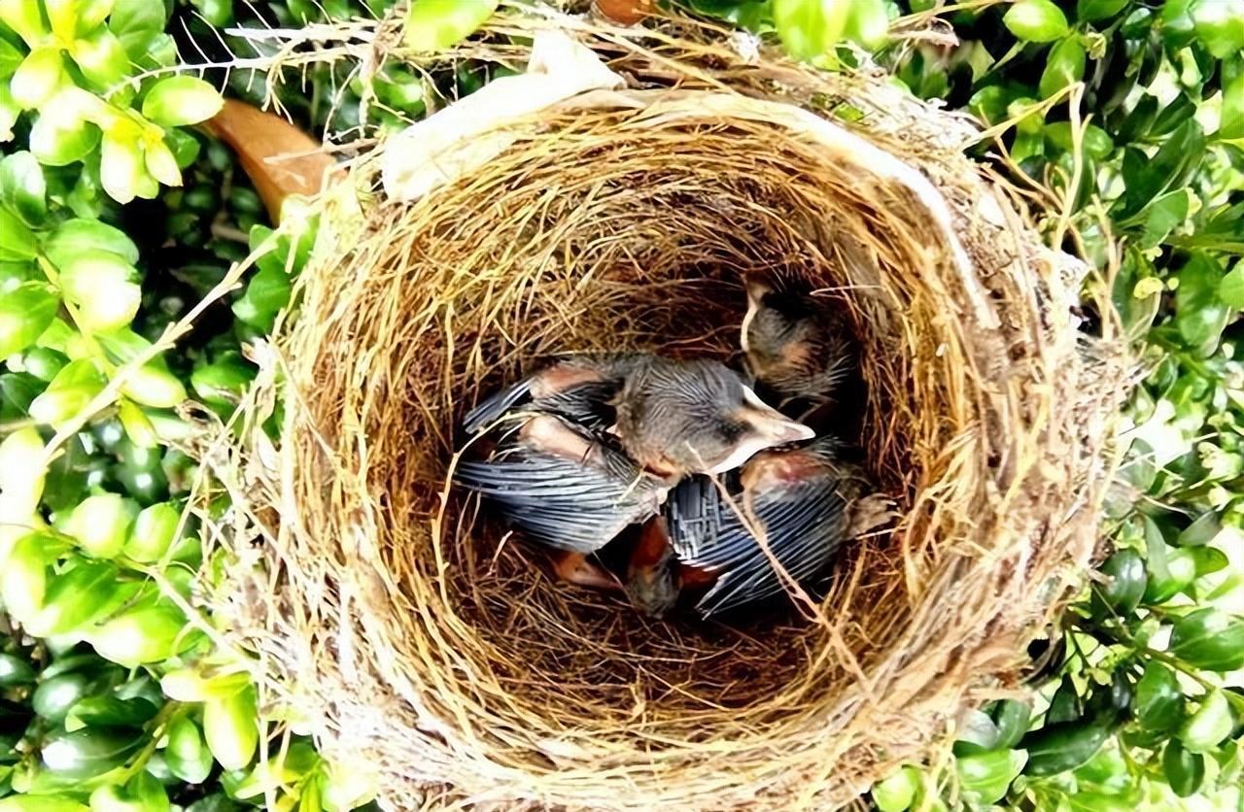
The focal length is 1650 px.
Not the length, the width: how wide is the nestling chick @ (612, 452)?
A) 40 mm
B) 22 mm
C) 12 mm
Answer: A) 40 mm
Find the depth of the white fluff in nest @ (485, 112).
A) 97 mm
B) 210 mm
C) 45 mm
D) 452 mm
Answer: B) 210 mm
